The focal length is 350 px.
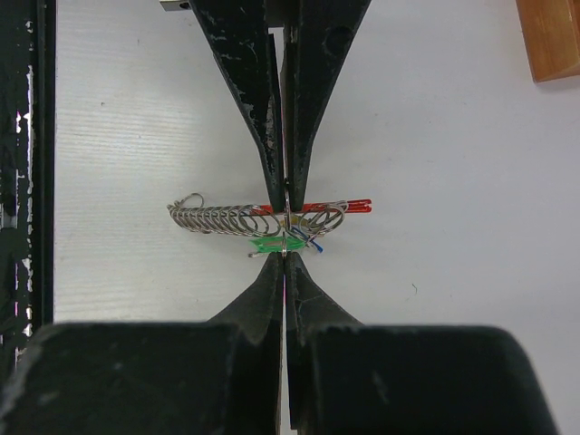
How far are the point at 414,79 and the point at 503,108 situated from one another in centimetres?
10.6

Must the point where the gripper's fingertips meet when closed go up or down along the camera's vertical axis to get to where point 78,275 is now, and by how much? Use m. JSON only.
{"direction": "down", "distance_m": 0.026}

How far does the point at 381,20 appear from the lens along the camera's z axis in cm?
33.2

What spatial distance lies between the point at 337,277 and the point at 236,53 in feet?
0.81

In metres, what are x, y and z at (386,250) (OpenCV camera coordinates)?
(0.090, 0.030, 0.328)

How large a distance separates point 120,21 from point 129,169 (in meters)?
0.12

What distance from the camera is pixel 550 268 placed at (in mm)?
374

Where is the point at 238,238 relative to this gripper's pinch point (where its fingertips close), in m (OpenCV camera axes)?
(-0.041, 0.000, 0.146)

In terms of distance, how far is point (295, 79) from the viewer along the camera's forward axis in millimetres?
109

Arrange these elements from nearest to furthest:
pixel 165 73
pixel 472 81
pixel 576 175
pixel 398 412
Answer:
pixel 398 412 → pixel 165 73 → pixel 472 81 → pixel 576 175

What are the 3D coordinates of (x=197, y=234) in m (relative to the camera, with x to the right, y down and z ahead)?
(-0.075, 0.013, 0.287)

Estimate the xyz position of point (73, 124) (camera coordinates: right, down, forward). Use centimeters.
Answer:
(-16.5, -7.2, 26.8)

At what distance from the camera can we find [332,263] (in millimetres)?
315

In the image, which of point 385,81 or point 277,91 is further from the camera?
point 385,81

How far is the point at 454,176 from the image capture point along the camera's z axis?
34.8cm

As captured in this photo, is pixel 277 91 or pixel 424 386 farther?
pixel 277 91

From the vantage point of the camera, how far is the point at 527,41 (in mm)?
369

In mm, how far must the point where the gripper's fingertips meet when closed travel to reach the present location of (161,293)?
171

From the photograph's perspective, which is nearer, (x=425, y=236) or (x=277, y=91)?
(x=277, y=91)

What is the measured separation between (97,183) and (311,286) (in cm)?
23.3

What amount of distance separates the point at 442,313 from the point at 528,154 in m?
0.19

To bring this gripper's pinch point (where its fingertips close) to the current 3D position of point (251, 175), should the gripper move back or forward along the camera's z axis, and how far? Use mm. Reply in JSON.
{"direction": "forward", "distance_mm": 150}

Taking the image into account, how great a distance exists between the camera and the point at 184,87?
288 millimetres

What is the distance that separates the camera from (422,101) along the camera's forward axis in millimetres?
341

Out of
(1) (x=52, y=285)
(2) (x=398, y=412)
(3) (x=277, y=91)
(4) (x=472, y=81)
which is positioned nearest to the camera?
(2) (x=398, y=412)

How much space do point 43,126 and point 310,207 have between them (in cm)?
22.9

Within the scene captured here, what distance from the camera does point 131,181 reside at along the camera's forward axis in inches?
10.91
